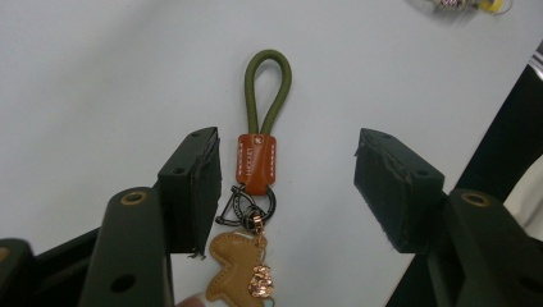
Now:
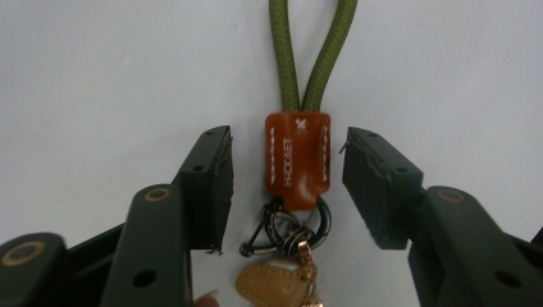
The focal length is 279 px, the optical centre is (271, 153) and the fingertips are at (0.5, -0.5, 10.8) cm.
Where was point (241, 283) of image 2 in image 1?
[213, 246]
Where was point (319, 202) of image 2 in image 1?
[268, 190]
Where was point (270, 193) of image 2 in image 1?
[238, 181]
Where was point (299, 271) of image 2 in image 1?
[253, 239]
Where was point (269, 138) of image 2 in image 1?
[239, 148]
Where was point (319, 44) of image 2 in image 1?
[272, 101]
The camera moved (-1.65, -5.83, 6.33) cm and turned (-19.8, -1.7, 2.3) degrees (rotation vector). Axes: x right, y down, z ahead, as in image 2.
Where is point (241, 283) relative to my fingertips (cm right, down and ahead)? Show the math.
In image 1: (213, 246)
Lens distortion: small
Corrected for the turn = (213, 246) rotated by (19.8, 1.7, -2.3) degrees = (226, 148)
Shift in y = 148 - 283 = -135 px
Pixels from centre = 148 - 153 = -5 px
Depth = (focal length × move down - pixels from centre × move ahead) / shift = (279 × (-5.83) - (-5) × 6.33) / (-135) = (-1626.57 - (-31.65)) / (-135) = -1594.92 / (-135) = 11.8 cm
Right of the camera = (x - centre x) × depth / focal length = (241 - 271) × 11.8 / 279 = -1.3 cm
Down from the camera = (y - centre y) × depth / focal length = (283 - 153) × 11.8 / 279 = 5.5 cm
Offset = (right, down, depth) - fingertips = (-1.3, 5.5, 11.8) - (0.5, -0.5, 10.8) = (-1.8, 6.0, 1.0) cm
Between the fingers? no
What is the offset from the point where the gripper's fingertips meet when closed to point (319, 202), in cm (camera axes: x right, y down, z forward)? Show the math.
In image 1: (268, 190)
Lens distortion: small
Corrected for the turn = (268, 190) rotated by (19.8, 1.7, -2.3) degrees = (276, 92)
Shift in y = 92 - 202 = -110 px
Pixels from centre = 92 - 153 = -61 px
Depth = (focal length × move down - pixels from centre × move ahead) / shift = (279 × (-5.83) - (-61) × 6.33) / (-110) = (-1626.57 - (-386.13)) / (-110) = -1240.44 / (-110) = 11.3 cm
Right of the camera = (x - centre x) × depth / focal length = (319 - 271) × 11.3 / 279 = 1.9 cm
Down from the camera = (y - centre y) × depth / focal length = (202 - 153) × 11.3 / 279 = 2.0 cm
Offset = (right, down, depth) - fingertips = (1.9, 2.0, 11.3) - (0.5, -0.5, 10.8) = (1.4, 2.5, 0.5) cm
Between the fingers? no
